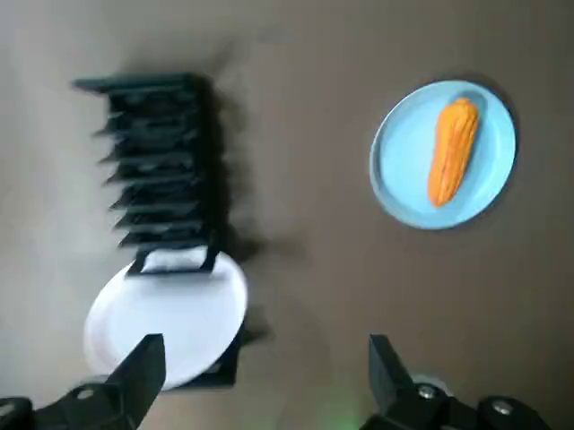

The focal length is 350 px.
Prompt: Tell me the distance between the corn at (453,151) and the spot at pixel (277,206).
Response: 0.229 metres.

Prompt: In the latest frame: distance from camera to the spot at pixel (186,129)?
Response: 0.397 metres.

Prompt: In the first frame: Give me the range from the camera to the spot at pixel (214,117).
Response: 0.430 metres.

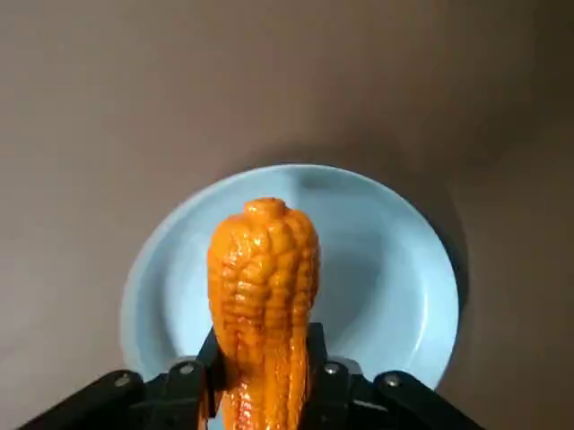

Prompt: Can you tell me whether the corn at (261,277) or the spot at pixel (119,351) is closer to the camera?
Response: The corn at (261,277).

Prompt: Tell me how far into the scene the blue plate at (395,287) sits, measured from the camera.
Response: 0.210 metres.

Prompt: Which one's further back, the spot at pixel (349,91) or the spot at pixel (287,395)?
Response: The spot at pixel (349,91).

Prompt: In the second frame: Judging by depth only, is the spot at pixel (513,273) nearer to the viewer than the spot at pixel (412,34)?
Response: No.

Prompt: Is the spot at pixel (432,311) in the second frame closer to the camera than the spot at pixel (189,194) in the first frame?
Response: Yes.

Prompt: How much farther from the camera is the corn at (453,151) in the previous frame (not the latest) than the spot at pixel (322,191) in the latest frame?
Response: 0.223 metres.

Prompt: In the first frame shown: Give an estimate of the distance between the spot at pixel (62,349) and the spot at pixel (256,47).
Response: 0.525 metres.

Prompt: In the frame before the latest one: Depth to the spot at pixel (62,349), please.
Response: 0.533 metres.

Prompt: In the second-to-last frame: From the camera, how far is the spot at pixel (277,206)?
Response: 0.469 metres.

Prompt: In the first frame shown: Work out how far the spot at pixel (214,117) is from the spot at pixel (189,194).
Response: 0.101 metres.

